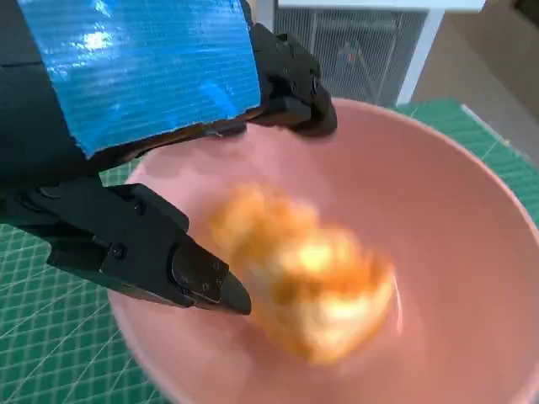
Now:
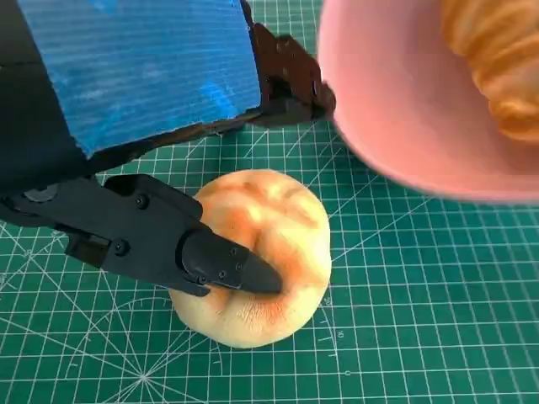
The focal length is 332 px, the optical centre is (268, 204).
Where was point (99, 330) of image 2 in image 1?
out of view
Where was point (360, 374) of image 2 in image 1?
out of view
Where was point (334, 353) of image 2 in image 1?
out of view
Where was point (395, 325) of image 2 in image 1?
out of view
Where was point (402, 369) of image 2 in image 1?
out of view
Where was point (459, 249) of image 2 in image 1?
out of view
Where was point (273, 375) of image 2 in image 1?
out of view
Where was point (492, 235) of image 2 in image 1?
out of view
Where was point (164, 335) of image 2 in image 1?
out of view
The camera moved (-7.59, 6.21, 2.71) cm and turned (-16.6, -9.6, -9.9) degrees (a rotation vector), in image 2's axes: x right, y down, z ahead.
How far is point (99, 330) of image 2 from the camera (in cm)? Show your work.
Match in image 1: out of view, so can't triangulate
Estimated depth ~ 15.3 cm
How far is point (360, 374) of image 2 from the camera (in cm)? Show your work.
Match in image 1: out of view, so can't triangulate
Estimated depth ~ 14.4 cm
